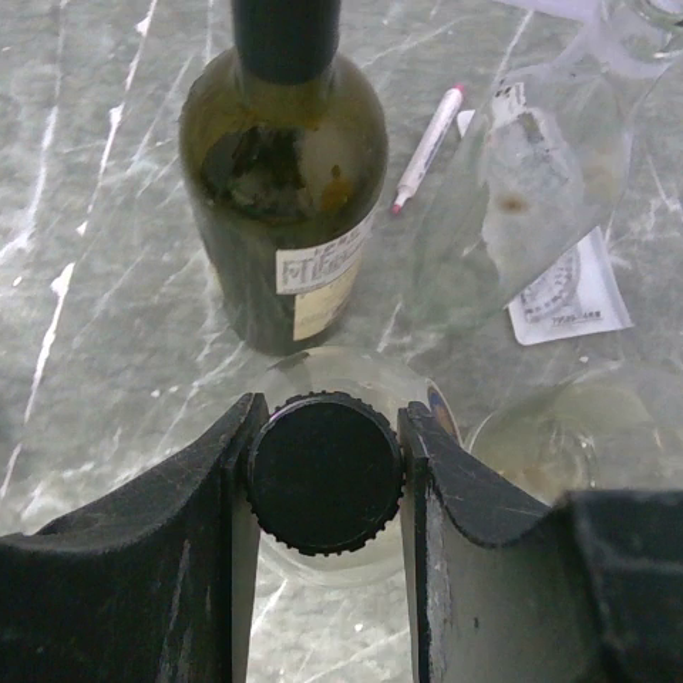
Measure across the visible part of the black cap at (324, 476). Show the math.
Physical span ≈ 2.8 cm
Opposite edges: (313, 395), (336, 553)
Span in pixels = sqrt((336 - 313)^2 + (553 - 395)^2) = 160 px
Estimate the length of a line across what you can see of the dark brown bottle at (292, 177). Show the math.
Physical span ≈ 6.6 cm
Opposite edges: (185, 177), (383, 177)
Span in pixels = 383 - 185 = 198 px
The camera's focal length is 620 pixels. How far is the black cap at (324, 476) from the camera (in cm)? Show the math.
Depth = focal length * physical span / span in pixels = 620 * 2.8 / 160 = 10.8 cm
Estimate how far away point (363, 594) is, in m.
0.355
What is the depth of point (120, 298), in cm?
38.1
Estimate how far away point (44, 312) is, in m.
0.374
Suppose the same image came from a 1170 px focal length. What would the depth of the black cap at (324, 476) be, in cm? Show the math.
Depth = focal length * physical span / span in pixels = 1170 * 2.8 / 160 = 20.5 cm
